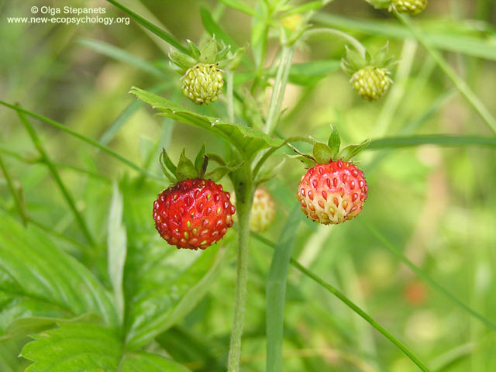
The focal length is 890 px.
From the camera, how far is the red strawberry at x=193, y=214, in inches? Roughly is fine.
5 in

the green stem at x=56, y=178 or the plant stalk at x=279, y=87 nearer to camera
The plant stalk

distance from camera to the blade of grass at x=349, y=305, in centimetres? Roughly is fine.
13 cm

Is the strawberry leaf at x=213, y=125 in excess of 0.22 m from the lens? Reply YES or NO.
NO

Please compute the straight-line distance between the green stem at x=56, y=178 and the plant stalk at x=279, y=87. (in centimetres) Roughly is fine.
5 cm

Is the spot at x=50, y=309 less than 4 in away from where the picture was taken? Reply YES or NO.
NO

